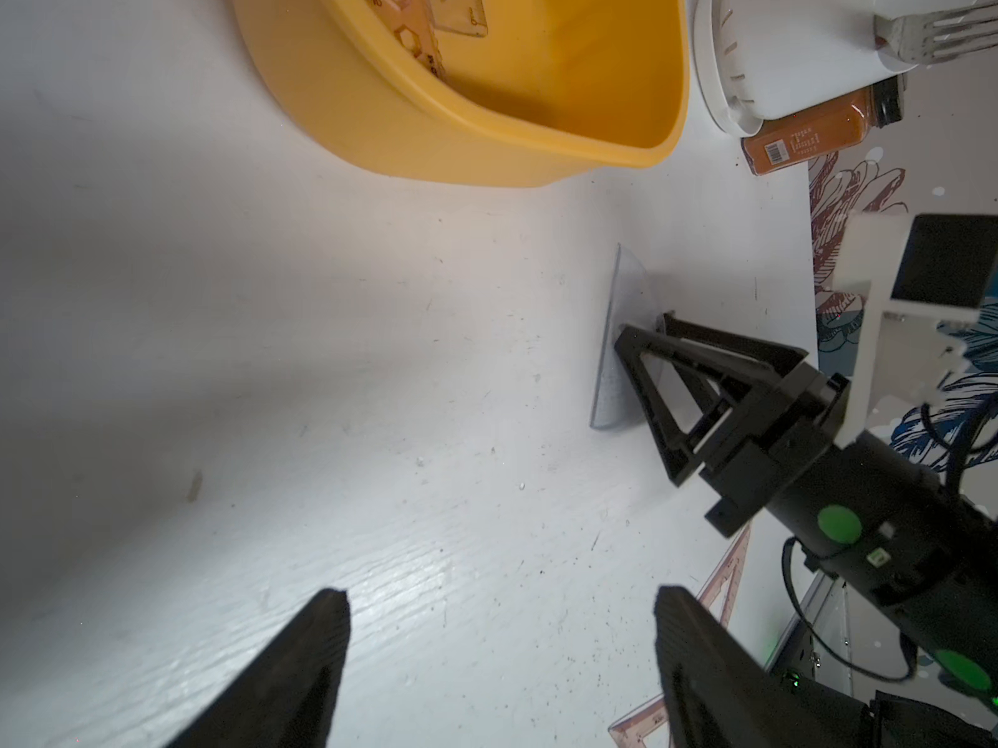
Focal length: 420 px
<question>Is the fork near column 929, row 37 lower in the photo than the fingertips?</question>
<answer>no</answer>
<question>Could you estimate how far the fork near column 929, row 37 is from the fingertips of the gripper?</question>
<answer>37.5 cm</answer>
